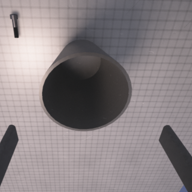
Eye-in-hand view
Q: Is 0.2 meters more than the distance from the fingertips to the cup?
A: Yes.
